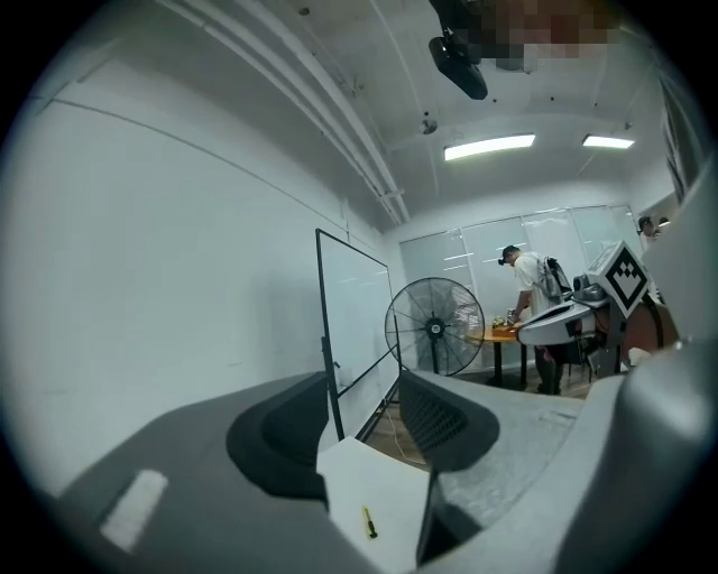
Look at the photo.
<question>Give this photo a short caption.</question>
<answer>Gripper's view of a bright workroom</answer>
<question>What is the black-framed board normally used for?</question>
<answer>Writing and drawing with markers</answer>
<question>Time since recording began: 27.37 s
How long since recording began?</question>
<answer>27.37 s</answer>
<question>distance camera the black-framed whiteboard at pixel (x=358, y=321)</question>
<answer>1.09 meters</answer>
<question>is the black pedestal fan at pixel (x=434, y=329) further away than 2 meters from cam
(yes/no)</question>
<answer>no</answer>
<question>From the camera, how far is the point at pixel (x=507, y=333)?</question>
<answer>1.47 meters</answer>
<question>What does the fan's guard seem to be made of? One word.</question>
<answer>Metal</answer>
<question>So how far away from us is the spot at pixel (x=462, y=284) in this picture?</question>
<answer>2.37 meters</answer>
